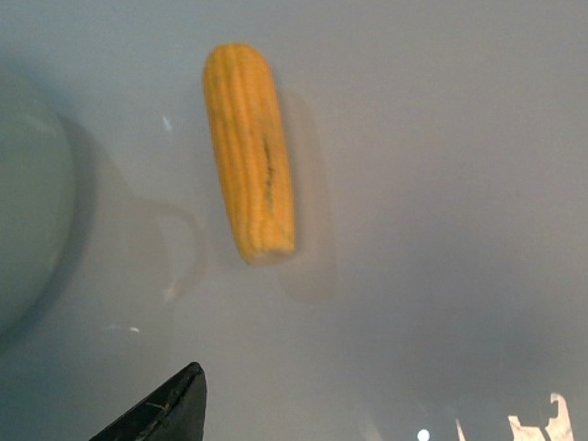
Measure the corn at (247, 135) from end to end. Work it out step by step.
Real span ≈ 15.1 cm
Edges: (231, 43), (270, 262)
Span in the image = √((270 - 231)² + (262 - 43)²) = 222 px
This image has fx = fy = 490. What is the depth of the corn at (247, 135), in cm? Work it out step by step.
Distance from the camera = focal length · real span / span in the image = 490 · 15.1 / 222 = 33.3 cm
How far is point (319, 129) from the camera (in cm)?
36.3
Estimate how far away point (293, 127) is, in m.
0.37
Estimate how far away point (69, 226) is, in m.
0.38
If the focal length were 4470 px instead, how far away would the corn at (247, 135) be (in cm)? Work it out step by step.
Distance from the camera = focal length · real span / span in the image = 4470 · 15.1 / 222 = 304.0 cm
